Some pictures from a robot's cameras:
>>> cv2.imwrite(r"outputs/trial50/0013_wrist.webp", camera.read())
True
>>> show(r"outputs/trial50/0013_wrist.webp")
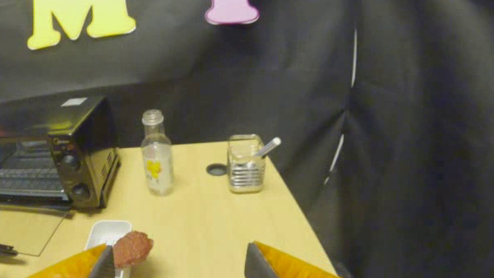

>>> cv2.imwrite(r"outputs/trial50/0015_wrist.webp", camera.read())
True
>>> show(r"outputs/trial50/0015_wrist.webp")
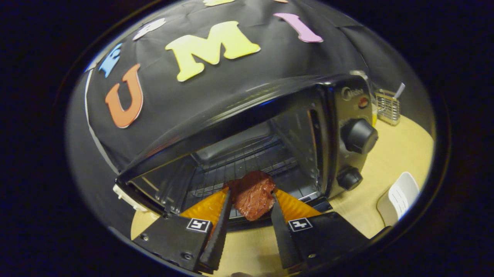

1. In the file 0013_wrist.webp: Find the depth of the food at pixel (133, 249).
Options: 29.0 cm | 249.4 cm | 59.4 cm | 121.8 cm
29.0 cm
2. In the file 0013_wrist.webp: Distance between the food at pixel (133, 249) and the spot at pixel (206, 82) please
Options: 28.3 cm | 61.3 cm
61.3 cm
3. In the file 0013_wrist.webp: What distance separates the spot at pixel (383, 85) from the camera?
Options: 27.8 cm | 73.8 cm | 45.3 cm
73.8 cm
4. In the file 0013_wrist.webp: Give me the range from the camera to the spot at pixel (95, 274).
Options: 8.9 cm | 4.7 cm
8.9 cm
